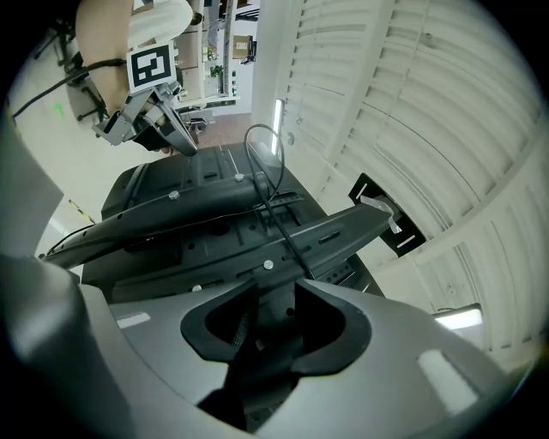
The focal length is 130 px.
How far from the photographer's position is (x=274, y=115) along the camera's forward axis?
1749 mm

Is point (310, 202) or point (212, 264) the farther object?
point (310, 202)

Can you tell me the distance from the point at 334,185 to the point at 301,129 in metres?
1.115

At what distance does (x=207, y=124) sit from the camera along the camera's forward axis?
459.8cm

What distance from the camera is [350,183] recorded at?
4.992 feet

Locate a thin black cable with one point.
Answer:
(287, 240)

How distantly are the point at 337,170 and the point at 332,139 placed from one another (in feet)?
1.511

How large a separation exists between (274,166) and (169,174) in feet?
1.305

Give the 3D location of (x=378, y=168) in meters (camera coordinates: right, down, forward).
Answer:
(1.090, -0.507, 1.107)

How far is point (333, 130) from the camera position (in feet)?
4.097

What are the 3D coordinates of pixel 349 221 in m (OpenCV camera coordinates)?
(0.130, 0.009, 0.209)

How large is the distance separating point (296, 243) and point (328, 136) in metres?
1.875

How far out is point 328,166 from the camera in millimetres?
1587

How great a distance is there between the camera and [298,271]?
15.2 centimetres

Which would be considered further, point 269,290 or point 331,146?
point 331,146

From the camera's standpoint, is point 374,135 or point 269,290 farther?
point 374,135

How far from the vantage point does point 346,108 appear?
0.982 m

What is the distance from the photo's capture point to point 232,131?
455.0cm
